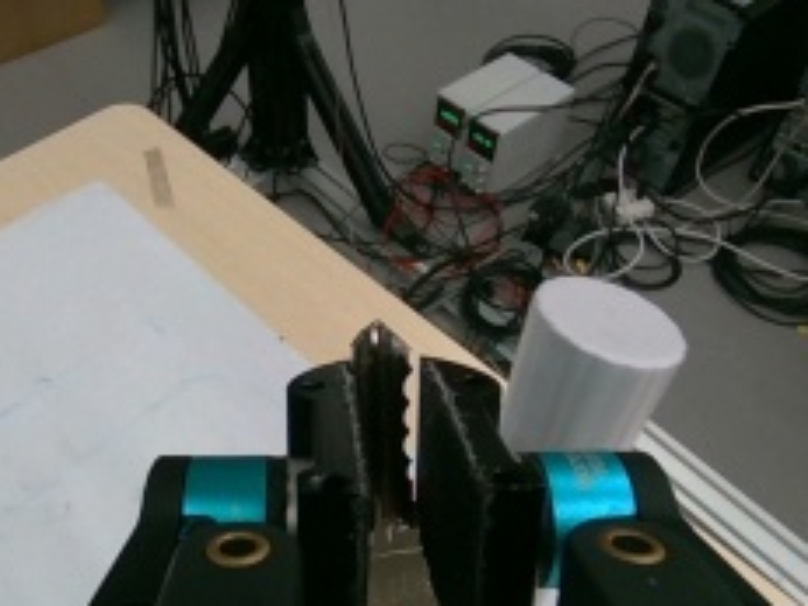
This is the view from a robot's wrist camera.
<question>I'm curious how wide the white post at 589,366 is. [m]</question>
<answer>0.019 metres</answer>
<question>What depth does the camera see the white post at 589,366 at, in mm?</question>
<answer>94 millimetres</answer>
